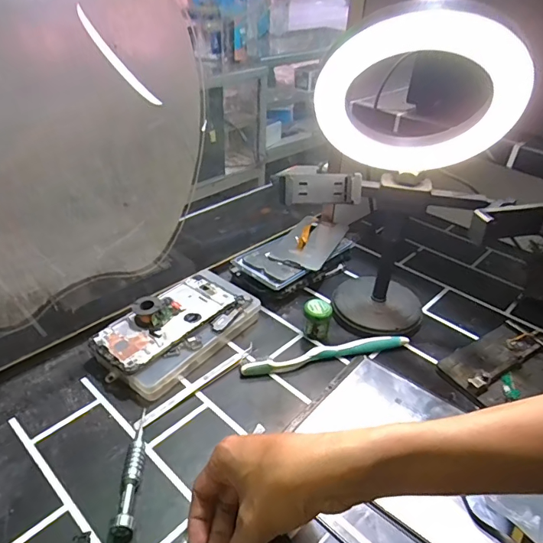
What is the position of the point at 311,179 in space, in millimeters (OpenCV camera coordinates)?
(38, -88, 431)

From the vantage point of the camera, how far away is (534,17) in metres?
0.425

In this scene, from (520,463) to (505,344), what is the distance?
0.913ft

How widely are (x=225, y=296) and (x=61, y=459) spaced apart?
23.0 centimetres

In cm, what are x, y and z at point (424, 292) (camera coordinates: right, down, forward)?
(19.9, 2.8, 58.1)

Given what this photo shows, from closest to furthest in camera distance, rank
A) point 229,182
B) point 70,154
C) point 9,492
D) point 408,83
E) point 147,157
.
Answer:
point 9,492 < point 70,154 < point 147,157 < point 408,83 < point 229,182

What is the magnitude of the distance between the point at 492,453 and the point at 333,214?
463 millimetres

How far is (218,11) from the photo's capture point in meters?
1.637

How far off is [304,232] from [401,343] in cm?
20.9

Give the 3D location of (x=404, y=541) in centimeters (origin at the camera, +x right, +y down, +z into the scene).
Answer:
(10.0, 20.3, 32.7)

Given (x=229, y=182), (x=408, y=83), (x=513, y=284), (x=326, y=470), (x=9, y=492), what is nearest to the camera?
(x=326, y=470)

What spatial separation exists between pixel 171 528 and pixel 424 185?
0.379 m

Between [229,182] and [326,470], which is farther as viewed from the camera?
[229,182]

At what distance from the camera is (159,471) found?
0.365 m

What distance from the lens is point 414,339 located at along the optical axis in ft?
1.655

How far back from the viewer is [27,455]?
1.211ft

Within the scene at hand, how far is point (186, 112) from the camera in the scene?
475 millimetres

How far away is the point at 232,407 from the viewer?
420mm

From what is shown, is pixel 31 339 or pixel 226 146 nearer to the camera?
pixel 31 339

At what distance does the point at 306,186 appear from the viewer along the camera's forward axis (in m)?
0.434

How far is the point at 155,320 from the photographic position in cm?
45.7

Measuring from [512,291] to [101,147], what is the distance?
51.8cm
